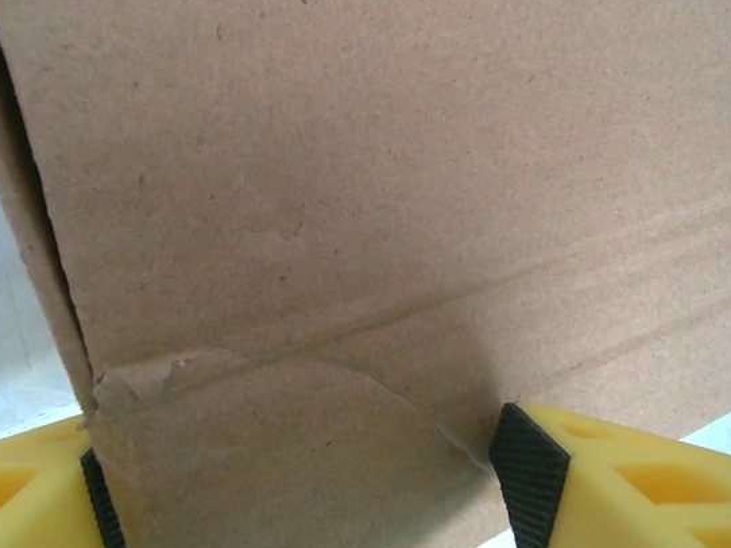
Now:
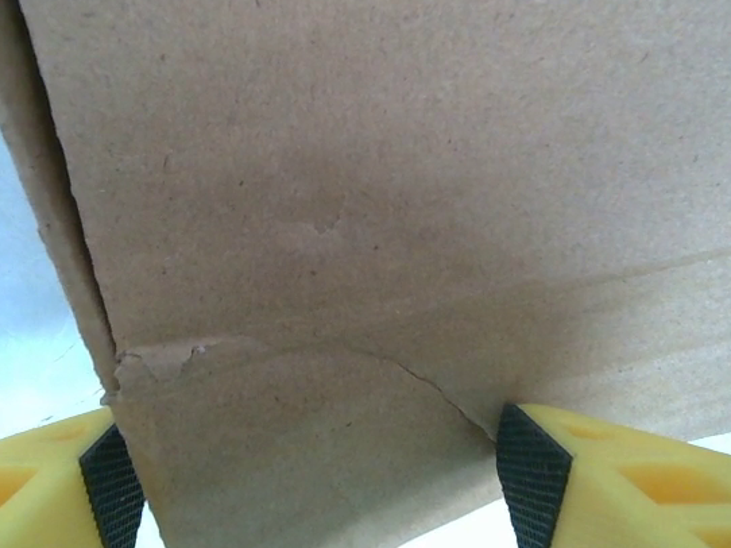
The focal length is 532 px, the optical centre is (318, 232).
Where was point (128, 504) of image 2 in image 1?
on the gripper
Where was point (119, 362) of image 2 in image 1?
moved
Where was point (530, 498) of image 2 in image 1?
on the gripper
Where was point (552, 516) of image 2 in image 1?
on the gripper
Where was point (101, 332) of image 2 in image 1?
moved
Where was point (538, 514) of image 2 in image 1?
on the gripper
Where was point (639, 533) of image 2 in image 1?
on the gripper
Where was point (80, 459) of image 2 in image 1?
on the gripper
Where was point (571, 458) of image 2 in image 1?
on the gripper
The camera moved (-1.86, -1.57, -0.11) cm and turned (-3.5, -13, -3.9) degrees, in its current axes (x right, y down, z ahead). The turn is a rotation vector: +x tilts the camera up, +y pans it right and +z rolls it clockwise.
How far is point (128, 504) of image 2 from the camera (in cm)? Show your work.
Match in image 1: it moves with the camera, so can't triangulate
Estimated depth ≈ 8.4 cm
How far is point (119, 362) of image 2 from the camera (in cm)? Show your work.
Match in image 1: it moved, so can't triangulate
Estimated depth ≈ 7.6 cm
